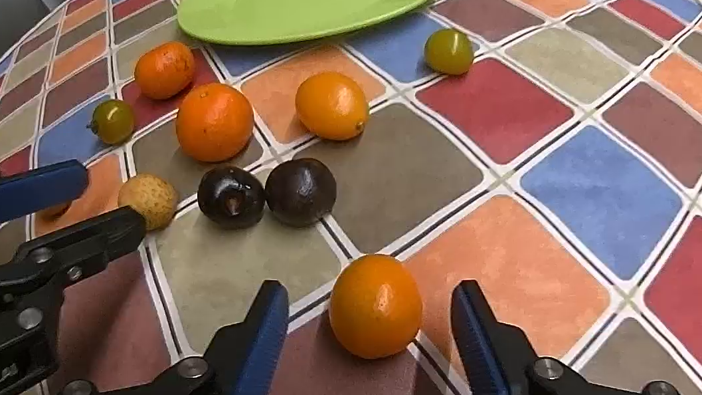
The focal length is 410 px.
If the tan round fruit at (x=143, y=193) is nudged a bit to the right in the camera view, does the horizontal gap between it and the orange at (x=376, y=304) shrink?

yes

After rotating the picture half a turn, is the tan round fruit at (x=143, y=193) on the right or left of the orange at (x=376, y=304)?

right

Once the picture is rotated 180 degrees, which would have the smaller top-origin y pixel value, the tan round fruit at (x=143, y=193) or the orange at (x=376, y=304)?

the orange

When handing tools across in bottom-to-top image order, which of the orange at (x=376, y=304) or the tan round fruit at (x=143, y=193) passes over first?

the orange

